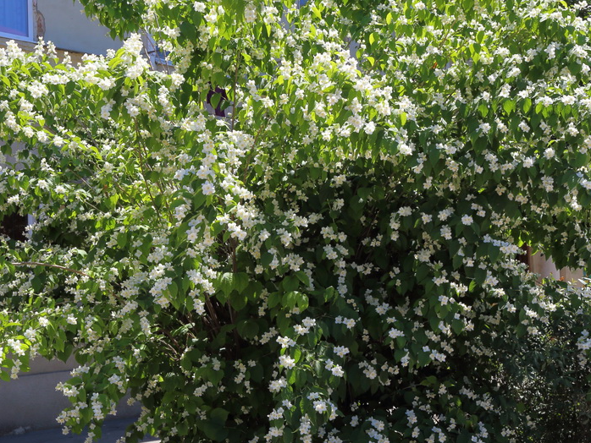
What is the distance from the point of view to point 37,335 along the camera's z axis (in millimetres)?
3415

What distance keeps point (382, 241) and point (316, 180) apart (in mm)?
449

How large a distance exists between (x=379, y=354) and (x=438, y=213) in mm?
758

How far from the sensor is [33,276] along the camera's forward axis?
13.3 ft

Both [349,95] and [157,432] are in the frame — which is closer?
[349,95]

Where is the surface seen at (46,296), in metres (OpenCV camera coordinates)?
(-1.26, 0.38, 4.10)

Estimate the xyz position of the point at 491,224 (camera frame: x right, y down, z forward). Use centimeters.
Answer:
(96, 2, 408)

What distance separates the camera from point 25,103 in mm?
3607

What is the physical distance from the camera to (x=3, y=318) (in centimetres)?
353

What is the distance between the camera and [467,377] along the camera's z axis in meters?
4.30

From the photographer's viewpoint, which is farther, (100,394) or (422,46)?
(422,46)

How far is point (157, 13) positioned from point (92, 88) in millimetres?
596

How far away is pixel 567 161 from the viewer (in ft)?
12.3

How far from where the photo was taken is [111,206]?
4237 millimetres

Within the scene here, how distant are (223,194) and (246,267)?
2.34 ft

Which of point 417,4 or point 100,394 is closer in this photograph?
point 100,394

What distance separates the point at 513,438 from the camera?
428 centimetres

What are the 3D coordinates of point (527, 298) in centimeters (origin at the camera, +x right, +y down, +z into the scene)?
(111, 37, 401)

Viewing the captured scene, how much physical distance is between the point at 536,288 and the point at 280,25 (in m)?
1.84

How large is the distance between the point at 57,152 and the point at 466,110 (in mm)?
2258

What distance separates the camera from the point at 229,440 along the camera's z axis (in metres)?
3.94
